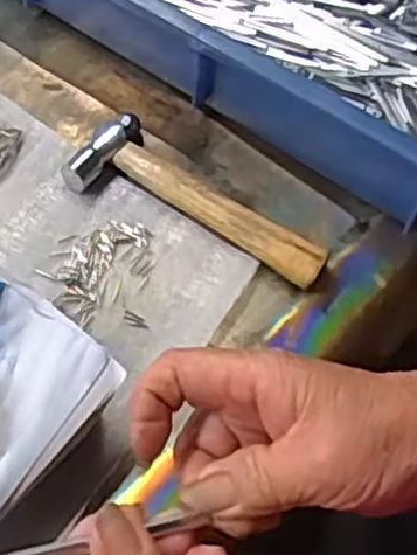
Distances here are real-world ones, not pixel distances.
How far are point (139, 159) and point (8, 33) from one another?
15.0 cm

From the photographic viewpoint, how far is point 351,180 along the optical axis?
47.7 cm

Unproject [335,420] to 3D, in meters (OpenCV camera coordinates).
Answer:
(0.043, 0.048, 0.298)

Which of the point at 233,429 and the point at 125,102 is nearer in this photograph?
the point at 233,429

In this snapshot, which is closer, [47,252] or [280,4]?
[47,252]

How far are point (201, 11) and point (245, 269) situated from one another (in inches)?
7.04

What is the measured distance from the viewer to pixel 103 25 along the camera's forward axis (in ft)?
1.652

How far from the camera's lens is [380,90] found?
47.4 centimetres

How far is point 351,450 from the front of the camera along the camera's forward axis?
0.295 metres

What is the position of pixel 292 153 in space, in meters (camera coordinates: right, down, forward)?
(0.051, -0.076, 0.487)

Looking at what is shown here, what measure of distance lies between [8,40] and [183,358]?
12.21 inches

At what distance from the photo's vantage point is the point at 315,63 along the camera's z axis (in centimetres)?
48.3

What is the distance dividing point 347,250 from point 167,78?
159 millimetres

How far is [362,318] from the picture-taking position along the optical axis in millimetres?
467

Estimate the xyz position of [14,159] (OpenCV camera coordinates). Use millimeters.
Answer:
(-119, -71, 470)

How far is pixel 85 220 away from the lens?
0.457 meters

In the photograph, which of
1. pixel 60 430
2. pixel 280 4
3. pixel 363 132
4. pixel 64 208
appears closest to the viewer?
pixel 60 430

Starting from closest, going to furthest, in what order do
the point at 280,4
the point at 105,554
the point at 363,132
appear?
the point at 105,554 → the point at 363,132 → the point at 280,4

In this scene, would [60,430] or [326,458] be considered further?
[60,430]

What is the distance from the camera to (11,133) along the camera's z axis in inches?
18.65

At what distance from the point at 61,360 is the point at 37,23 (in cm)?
27.1

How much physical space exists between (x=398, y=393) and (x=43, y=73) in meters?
0.316

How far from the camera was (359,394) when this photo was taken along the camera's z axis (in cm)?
30.7
